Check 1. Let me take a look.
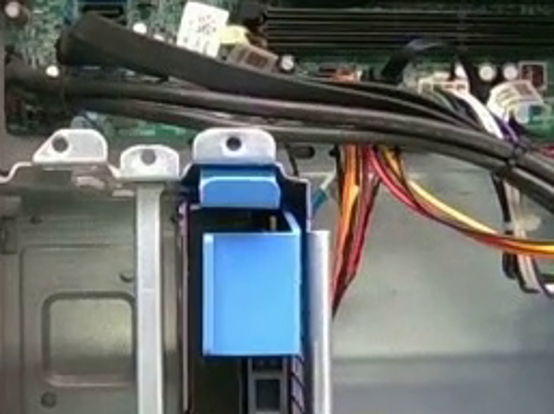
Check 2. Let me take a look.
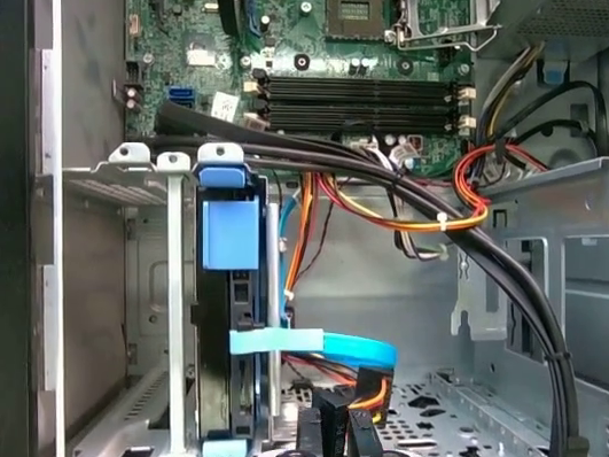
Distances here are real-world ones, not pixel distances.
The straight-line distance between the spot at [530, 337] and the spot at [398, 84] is 18.9 cm.
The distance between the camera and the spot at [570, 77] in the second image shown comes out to 35.1 cm.
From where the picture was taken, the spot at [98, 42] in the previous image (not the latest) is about 25.5 cm away.
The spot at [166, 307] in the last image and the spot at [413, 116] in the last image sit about 22.1 cm from each other.
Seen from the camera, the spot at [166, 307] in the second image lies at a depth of 32.1 cm.
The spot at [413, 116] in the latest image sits 32.3 cm from the camera.
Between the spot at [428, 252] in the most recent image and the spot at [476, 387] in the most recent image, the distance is 10.6 cm.
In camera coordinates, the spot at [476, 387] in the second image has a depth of 31.5 cm.
